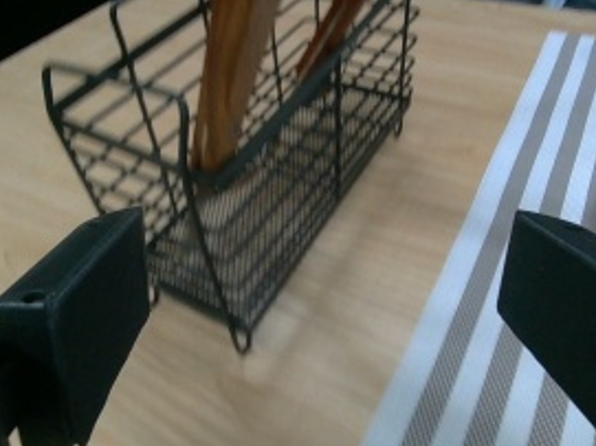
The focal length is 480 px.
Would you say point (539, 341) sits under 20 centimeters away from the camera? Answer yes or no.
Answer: yes
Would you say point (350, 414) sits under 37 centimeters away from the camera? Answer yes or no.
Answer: yes
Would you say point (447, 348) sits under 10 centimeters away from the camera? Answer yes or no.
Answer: no
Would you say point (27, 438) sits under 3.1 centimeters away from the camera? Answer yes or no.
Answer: no
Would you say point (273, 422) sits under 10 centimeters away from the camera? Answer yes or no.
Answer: no
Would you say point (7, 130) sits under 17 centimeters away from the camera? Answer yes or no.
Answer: no
